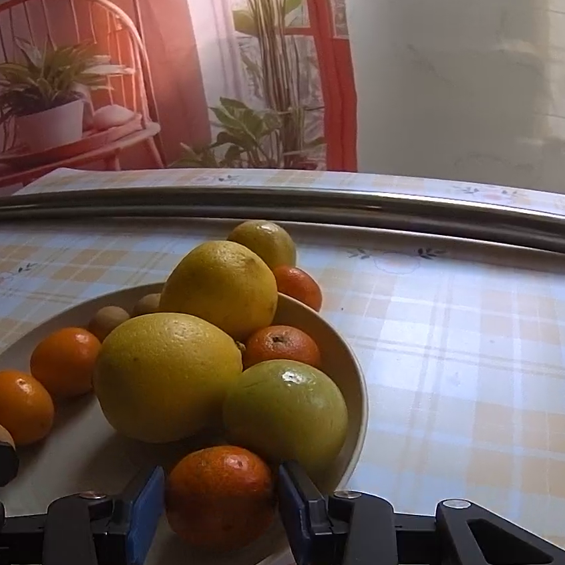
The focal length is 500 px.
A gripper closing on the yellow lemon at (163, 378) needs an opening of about 2.2 inches.
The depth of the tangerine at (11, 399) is 8.5 inches.
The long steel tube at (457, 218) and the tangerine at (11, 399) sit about 12.2 inches from each other.
